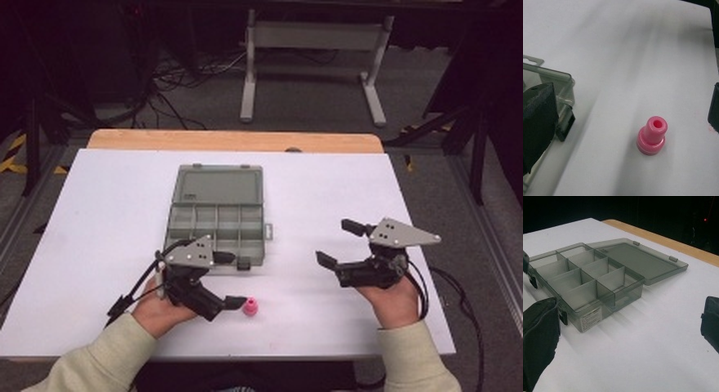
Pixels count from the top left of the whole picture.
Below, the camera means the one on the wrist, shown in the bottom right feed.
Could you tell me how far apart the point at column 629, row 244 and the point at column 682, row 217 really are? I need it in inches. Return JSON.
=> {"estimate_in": 47.9}
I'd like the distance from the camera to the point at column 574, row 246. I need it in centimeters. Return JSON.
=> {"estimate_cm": 39.1}
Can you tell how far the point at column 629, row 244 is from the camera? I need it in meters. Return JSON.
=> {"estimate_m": 0.490}
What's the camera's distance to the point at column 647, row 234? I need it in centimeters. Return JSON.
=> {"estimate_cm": 61.1}
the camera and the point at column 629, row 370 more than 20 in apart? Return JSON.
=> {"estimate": false}
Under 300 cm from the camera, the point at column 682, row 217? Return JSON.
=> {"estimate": true}
